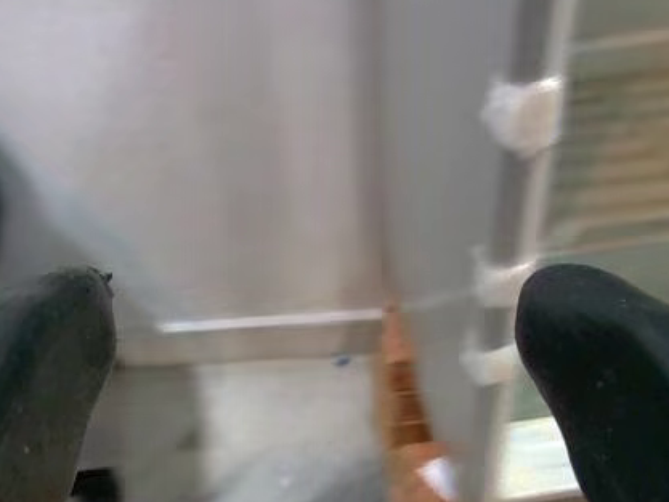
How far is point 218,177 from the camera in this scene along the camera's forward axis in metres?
0.904

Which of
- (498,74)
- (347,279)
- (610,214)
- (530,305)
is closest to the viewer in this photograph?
(530,305)

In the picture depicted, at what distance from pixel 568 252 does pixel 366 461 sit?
502 mm

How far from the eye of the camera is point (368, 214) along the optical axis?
0.951 m

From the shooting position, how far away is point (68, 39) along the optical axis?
79.0 centimetres

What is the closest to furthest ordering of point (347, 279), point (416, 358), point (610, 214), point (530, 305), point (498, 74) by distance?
point (530, 305) → point (498, 74) → point (610, 214) → point (416, 358) → point (347, 279)

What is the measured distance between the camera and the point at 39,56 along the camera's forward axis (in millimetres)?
799

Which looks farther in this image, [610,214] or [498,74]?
[610,214]

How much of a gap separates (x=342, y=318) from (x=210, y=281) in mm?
217

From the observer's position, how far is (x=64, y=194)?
90.2cm

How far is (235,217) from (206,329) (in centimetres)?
21.9

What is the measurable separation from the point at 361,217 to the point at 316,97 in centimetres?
19.1

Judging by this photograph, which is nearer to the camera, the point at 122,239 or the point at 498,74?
the point at 498,74

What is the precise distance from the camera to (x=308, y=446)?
960 millimetres

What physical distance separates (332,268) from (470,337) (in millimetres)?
512

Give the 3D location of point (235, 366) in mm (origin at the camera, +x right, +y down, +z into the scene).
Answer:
(-167, 193, 1085)

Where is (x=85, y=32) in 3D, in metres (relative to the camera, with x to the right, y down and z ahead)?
(-0.306, -0.269, 0.788)

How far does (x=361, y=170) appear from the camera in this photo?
914mm

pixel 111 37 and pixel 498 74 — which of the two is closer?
pixel 498 74

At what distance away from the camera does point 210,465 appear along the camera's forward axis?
0.943m

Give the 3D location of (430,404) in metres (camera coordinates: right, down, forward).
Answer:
(0.104, 0.168, 0.724)

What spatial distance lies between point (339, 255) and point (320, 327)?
0.456 ft

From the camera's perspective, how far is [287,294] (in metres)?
1.027
